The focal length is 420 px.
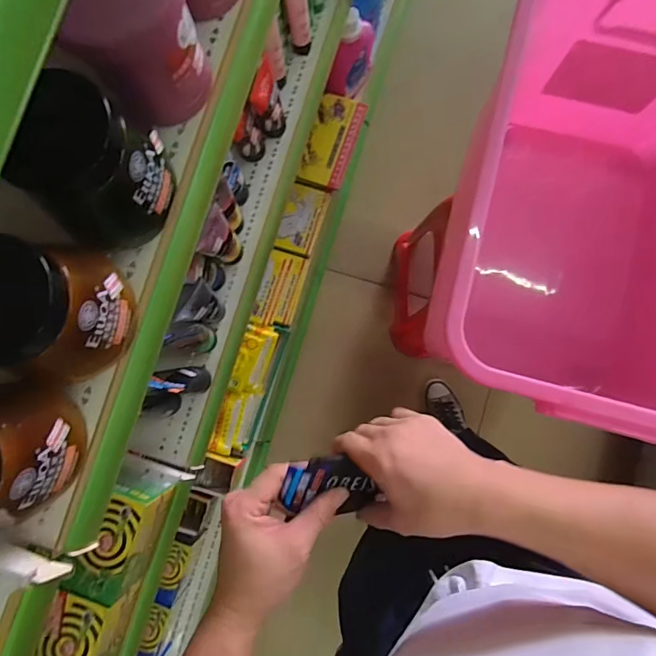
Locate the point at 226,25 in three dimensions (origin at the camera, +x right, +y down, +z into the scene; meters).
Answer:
(-0.101, -0.302, 0.415)

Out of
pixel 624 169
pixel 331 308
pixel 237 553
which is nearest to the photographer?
pixel 237 553

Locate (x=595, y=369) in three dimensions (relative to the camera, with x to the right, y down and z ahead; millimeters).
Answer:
(502, 77, 781)

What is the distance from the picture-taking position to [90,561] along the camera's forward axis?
1.754 feet

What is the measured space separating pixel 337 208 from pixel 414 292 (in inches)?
11.63

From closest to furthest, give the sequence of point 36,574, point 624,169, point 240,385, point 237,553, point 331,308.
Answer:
point 237,553
point 36,574
point 624,169
point 240,385
point 331,308

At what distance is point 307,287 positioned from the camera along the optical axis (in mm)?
1068

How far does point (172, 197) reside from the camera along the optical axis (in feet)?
1.29

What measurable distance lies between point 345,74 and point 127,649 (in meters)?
1.19

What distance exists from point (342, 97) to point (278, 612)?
1.29m

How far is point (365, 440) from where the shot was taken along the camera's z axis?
0.33 m

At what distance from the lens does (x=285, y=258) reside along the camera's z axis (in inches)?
40.20

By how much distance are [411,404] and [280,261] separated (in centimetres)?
52.7

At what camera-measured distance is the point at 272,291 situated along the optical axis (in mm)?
1014

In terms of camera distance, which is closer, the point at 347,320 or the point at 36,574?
the point at 36,574

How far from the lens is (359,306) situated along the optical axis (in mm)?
1168

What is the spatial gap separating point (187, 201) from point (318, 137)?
73.0 cm

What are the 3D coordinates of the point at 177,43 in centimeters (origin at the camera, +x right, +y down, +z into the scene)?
(-12.1, -23.0, 33.6)

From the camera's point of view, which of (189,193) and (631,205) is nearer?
(189,193)

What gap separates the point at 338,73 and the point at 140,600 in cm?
111.7

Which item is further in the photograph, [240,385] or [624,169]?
[240,385]

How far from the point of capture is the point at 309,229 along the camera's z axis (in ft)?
3.41

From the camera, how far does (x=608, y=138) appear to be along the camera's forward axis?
77.2cm
